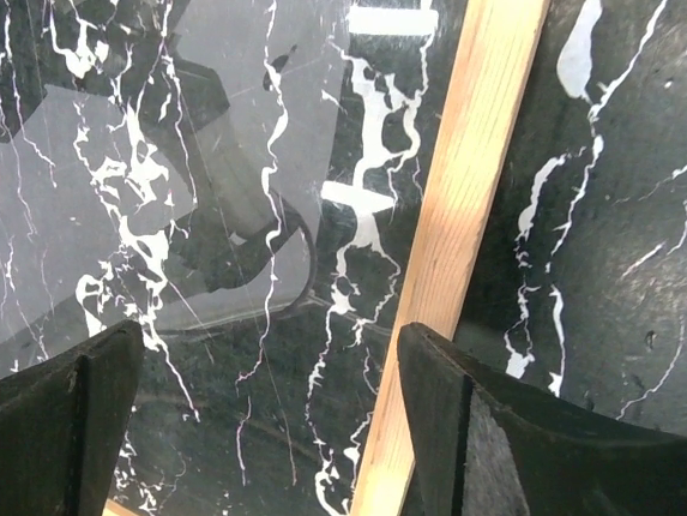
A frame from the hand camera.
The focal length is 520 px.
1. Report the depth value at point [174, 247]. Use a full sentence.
From where the picture was taken, point [174, 247] is about 0.218 m away.
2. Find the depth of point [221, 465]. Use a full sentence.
Judging by eye, point [221, 465] is 0.252 m from the camera.
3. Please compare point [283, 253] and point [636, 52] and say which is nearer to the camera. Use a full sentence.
Weighing point [283, 253] against point [636, 52] for camera distance, the nearer is point [636, 52].
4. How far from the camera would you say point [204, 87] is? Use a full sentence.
The photo places point [204, 87] at a depth of 0.189 m.
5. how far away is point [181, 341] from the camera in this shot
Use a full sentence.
Point [181, 341] appears at a camera distance of 0.234 m.
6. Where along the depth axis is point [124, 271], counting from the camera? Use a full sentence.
Judging by eye, point [124, 271] is 0.233 m from the camera.
